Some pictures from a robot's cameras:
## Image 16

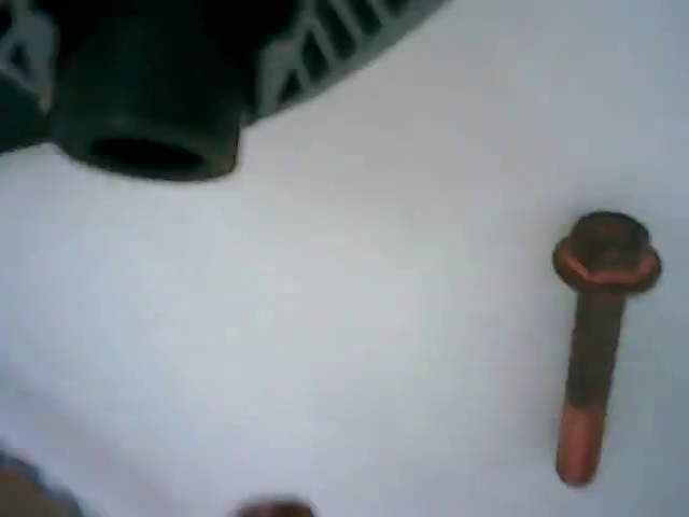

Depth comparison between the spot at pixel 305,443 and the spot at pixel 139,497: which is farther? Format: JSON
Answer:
{"answer": "spot at pixel 305,443"}
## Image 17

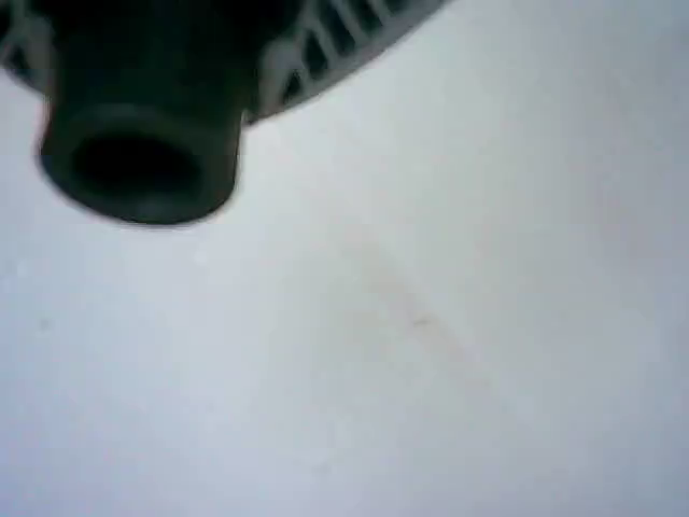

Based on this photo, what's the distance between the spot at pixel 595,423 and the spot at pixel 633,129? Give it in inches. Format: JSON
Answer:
{"answer_in": 5.5}
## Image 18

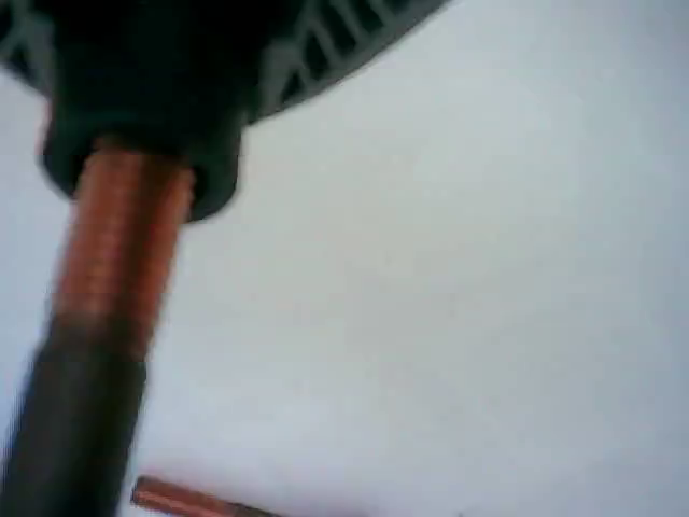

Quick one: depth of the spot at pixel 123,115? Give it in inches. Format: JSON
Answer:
{"answer_in": 2.3}
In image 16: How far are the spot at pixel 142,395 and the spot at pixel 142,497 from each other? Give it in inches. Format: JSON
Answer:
{"answer_in": 1.5}
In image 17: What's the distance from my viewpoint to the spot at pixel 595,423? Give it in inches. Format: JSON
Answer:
{"answer_in": 9.4}
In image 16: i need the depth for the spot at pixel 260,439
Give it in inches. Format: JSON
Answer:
{"answer_in": 7.7}
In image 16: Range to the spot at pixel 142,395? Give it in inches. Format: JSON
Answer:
{"answer_in": 7.7}
